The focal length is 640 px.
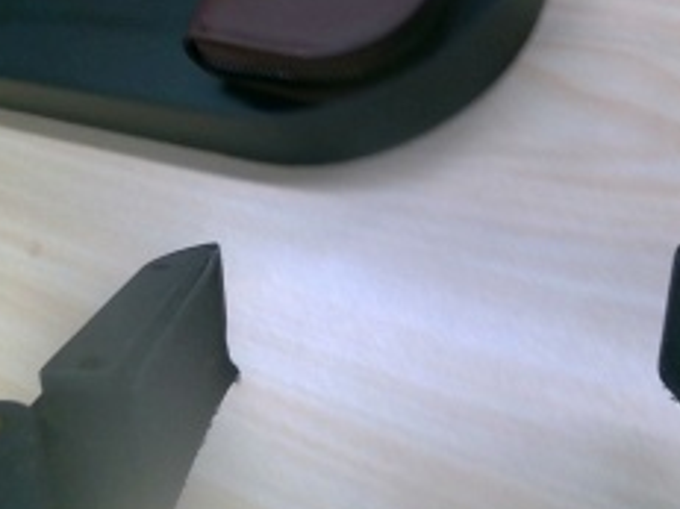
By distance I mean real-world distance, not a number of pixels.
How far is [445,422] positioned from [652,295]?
62mm

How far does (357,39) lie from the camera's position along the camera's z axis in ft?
0.631

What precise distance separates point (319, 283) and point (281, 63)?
0.234ft

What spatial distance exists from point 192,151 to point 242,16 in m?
0.051

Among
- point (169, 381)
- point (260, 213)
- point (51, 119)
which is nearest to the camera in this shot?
point (169, 381)

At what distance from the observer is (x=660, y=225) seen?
6.46 inches

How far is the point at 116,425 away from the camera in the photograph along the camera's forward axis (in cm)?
6.9

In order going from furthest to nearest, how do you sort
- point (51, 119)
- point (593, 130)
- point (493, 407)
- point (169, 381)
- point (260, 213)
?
point (51, 119), point (260, 213), point (593, 130), point (493, 407), point (169, 381)

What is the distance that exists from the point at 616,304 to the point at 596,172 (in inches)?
1.56

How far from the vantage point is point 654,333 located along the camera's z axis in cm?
15.5

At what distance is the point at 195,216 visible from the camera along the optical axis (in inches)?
8.63

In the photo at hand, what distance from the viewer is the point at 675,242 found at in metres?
0.161

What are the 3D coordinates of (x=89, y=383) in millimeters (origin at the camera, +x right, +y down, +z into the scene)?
(-26, 13, 69)

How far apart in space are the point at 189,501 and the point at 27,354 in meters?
0.082

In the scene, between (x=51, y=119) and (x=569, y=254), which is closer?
(x=569, y=254)

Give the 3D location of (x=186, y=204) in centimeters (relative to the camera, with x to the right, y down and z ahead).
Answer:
(-5.2, -1.7, 22.2)

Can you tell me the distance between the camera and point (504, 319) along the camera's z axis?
0.555 feet

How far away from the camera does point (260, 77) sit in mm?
217

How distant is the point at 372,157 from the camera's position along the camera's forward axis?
204 millimetres

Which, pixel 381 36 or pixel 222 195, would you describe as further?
pixel 222 195

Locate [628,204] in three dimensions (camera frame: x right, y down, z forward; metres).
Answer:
(0.079, -0.014, 0.169)

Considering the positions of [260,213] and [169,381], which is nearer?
[169,381]

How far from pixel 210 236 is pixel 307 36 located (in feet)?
0.234
